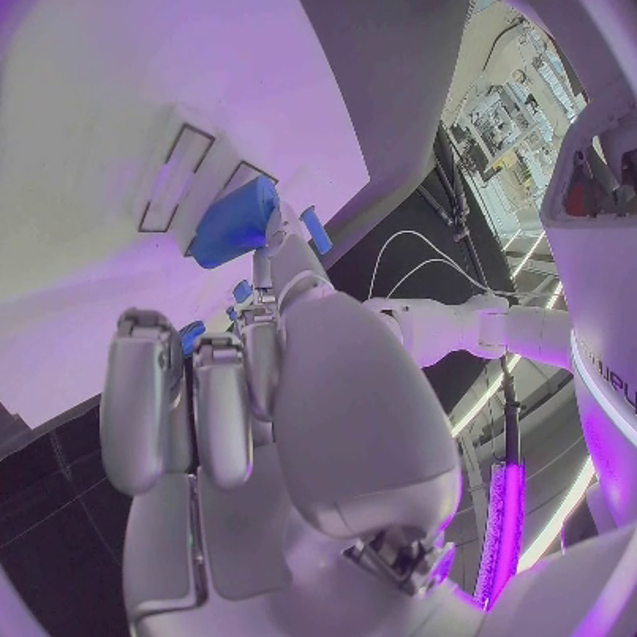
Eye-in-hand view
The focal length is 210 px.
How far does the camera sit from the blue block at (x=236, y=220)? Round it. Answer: 0.11 meters, roughly.
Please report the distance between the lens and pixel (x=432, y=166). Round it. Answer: I'd estimate 0.53 meters.
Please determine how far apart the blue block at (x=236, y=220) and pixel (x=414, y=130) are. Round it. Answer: 0.28 meters or so.
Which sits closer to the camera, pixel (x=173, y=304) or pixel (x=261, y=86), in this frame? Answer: It looks like pixel (x=261, y=86) is nearer.
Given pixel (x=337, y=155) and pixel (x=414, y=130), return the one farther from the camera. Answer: Looks like pixel (x=414, y=130).
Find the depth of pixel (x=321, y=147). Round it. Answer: Close to 0.16 meters.
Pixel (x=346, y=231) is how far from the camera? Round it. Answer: Estimated at 0.47 meters.
